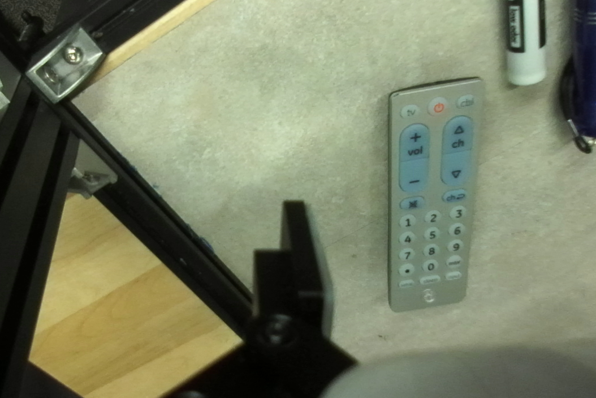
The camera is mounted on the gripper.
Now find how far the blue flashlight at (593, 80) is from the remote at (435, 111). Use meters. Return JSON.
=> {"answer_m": 0.081}
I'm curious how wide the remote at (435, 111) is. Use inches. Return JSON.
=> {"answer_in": 1.9}
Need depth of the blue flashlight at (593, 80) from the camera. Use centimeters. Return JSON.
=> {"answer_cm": 30.6}
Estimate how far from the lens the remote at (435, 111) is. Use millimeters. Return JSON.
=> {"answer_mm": 308}
